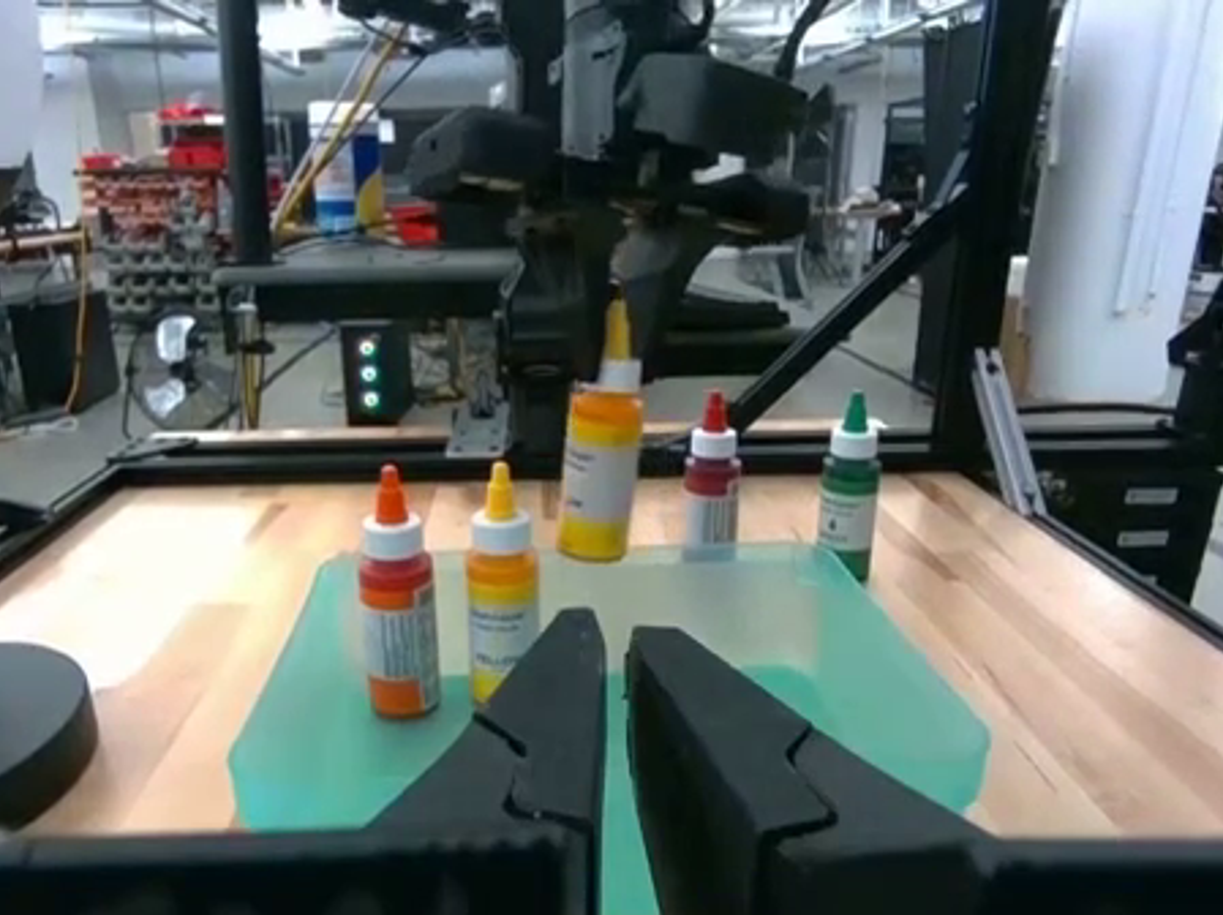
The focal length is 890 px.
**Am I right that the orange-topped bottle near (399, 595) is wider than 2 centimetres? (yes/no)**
Yes

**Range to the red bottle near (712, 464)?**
Approx. 56.0 centimetres

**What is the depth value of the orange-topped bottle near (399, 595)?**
Approx. 42.3 centimetres

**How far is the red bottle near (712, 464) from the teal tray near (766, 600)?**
Approx. 10.1 centimetres

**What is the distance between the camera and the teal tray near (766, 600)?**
Approx. 50.1 centimetres

